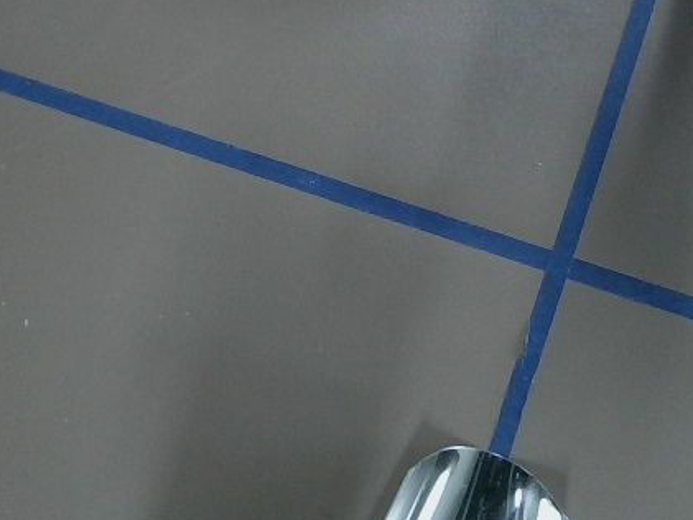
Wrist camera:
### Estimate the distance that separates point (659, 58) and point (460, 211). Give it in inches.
4.6 in

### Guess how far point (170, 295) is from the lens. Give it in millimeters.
351 mm

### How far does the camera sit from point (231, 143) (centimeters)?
35.5 cm

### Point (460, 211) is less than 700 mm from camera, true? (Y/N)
Y

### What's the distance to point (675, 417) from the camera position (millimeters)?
327 mm

